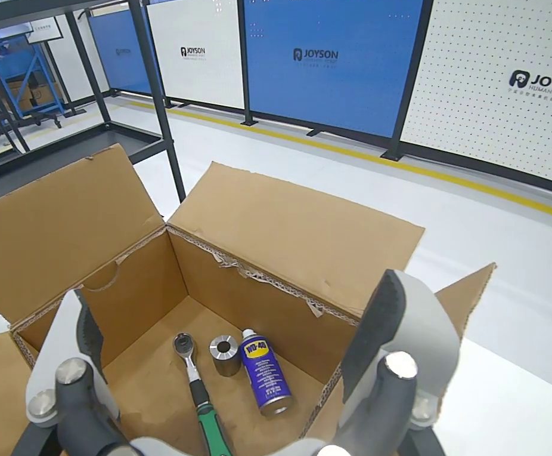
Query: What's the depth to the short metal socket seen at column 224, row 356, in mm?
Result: 351 millimeters
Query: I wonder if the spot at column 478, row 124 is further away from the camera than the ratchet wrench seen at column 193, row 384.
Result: yes
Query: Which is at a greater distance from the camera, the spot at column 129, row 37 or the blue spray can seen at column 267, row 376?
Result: the spot at column 129, row 37
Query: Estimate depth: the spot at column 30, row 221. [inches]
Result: 11.3 inches
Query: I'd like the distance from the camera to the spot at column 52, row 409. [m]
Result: 0.061 meters
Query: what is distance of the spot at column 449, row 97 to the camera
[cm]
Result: 193.5 centimeters
